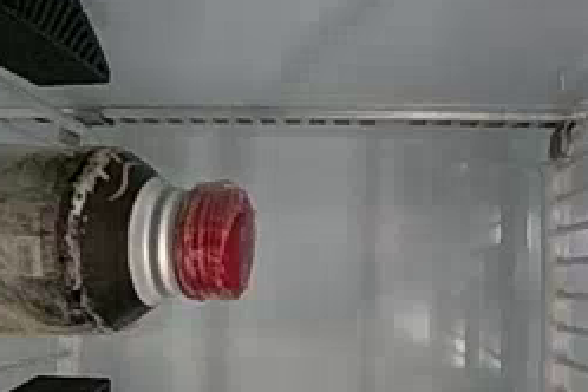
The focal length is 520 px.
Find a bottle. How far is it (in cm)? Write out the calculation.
Position in the image: (34, 239)
Edges: (62, 149), (62, 331)
Size in pixels = 331 - 149 = 182 px
True size ≈ 5.7 cm
Distance = focal length * true size / size in pixels = 520 * 5.7 / 182 = 16.3 cm
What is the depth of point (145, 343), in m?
0.327
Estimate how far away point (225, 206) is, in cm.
16.4
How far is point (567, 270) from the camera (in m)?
0.270
